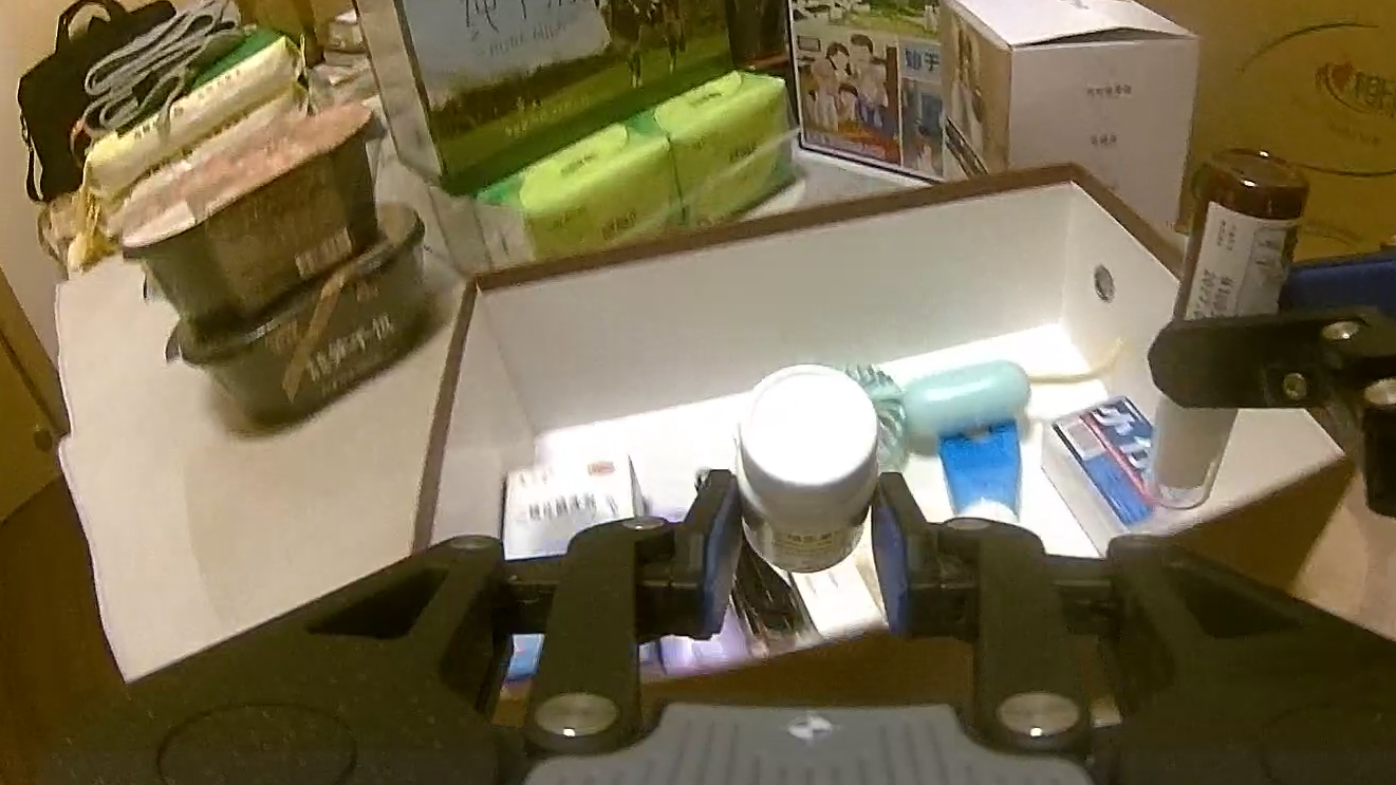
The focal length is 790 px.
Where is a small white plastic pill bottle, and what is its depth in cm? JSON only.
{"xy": [808, 421], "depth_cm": 12.8}
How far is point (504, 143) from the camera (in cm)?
52.1
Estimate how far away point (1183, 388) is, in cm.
15.6
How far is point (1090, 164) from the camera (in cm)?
46.0
